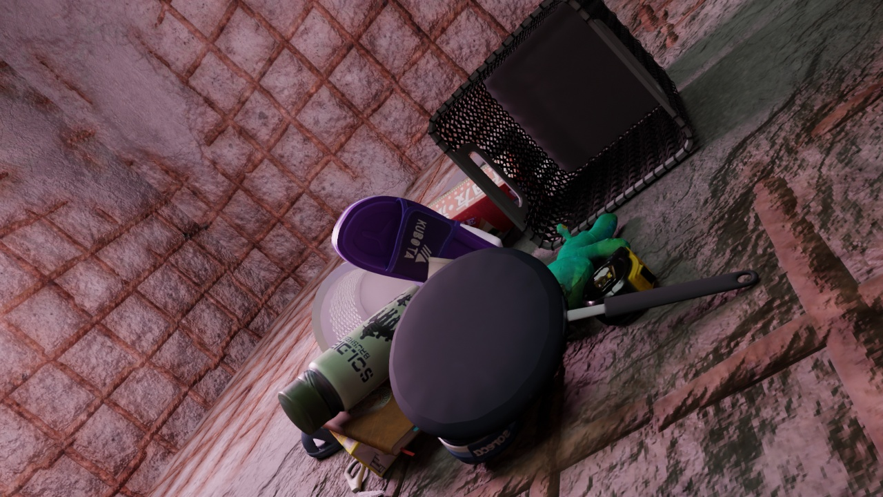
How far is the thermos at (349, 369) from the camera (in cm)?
81.3
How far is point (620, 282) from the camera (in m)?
0.587
